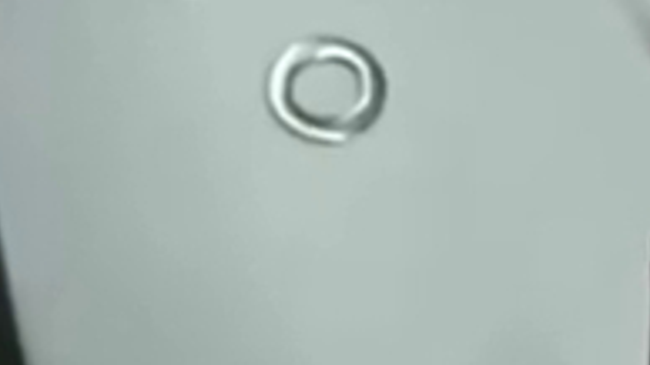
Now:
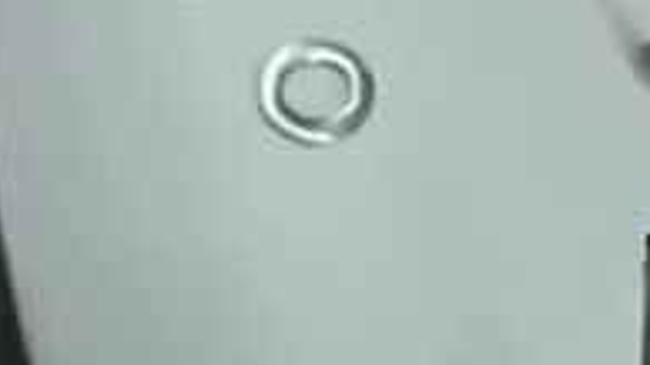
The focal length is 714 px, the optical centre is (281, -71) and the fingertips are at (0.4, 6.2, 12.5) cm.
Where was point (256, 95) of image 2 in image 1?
[265, 94]
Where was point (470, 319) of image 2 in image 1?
[483, 324]
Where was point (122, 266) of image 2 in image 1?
[125, 270]
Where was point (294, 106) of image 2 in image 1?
[303, 105]
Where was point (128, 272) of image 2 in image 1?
[132, 276]
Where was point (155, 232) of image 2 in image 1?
[160, 235]
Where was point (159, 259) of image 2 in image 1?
[163, 263]
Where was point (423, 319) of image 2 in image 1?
[440, 322]
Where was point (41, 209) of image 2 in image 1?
[46, 215]
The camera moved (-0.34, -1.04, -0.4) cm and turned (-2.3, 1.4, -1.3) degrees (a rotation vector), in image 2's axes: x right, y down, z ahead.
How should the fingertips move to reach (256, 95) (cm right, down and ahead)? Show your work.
Match in image 1: (265, 94)
Lens distortion: small
Corrected for the turn = (265, 94) rotated by (2.3, -1.4, 1.3) degrees = (244, 64)
Parallax in y = 64 − 95 = -31 px
Pixels from centre = 64 − (-71) = 135 px
Depth = (focal length × move down − pixels from centre × move ahead) ÷ parallax = (714 × (-1.04) − 135 × (-0.4)) ÷ (-31) = (-742.56 − (-54)) ÷ (-31) = -688.56 ÷ (-31) = 22.2 cm
Right of the camera = (x − centre x) × depth ÷ focal length = (256 − 281) × 22.2 ÷ 714 = -0.8 cm
Down from the camera = (y − centre y) × depth ÷ focal length = (95 − (-71)) × 22.2 ÷ 714 = 5.2 cm
Offset = (right, down, depth) − fingertips = (-0.8, 5.2, 22.2) − (0.4, 6.2, 12.5) = (-1.2, -1.0, 9.7) cm
Between the fingers? no
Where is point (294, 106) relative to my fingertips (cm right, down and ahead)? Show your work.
Match in image 1: (303, 105)
Lens distortion: small
Corrected for the turn = (303, 105) rotated by (2.3, -1.4, 1.3) degrees = (282, 75)
Parallax in y = 75 − 106 = -31 px
Pixels from centre = 75 − (-71) = 146 px
Depth = (focal length × move down − pixels from centre × move ahead) ÷ parallax = (714 × (-1.04) − 146 × (-0.4)) ÷ (-31) = (-742.56 − (-58.4)) ÷ (-31) = -684.16 ÷ (-31) = 22.1 cm
Right of the camera = (x − centre x) × depth ÷ focal length = (294 − 281) × 22.1 ÷ 714 = 0.4 cm
Down from the camera = (y − centre y) × depth ÷ focal length = (106 − (-71)) × 22.1 ÷ 714 = 5.5 cm
Offset = (right, down, depth) − fingertips = (0.4, 5.5, 22.1) − (0.4, 6.2, 12.5) = (0.0, -0.7, 9.6) cm
Between the fingers? no
